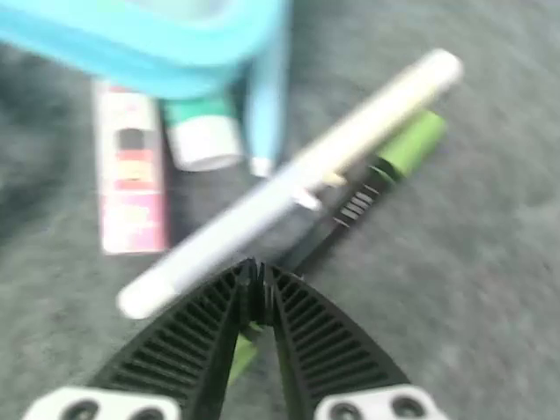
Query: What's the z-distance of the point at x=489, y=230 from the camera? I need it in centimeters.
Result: ~14.6 centimeters
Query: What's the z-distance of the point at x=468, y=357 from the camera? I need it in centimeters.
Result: ~14.1 centimeters
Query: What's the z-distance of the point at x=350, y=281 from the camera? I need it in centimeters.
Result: ~13.8 centimeters
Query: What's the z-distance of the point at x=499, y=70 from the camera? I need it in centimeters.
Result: ~15.3 centimeters
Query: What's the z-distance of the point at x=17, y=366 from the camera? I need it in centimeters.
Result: ~12.3 centimeters
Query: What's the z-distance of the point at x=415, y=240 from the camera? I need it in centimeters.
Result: ~14.2 centimeters
